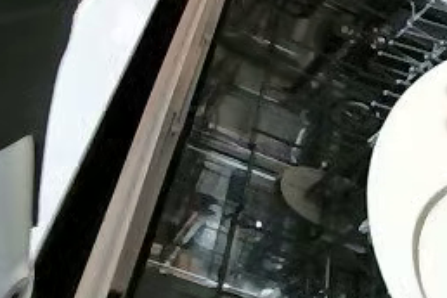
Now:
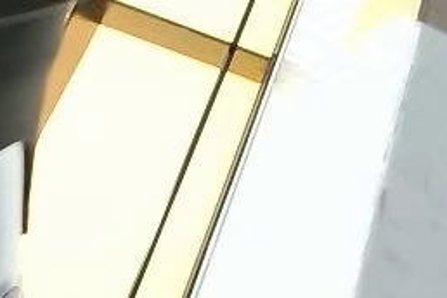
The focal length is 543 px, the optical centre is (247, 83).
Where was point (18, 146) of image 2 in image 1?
on the gripper
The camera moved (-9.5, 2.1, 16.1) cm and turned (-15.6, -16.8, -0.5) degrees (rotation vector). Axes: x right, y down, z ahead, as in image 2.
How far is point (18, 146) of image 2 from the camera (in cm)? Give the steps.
Same point in image 1: it moves with the camera, so can't triangulate
Estimated depth ≈ 7.0 cm
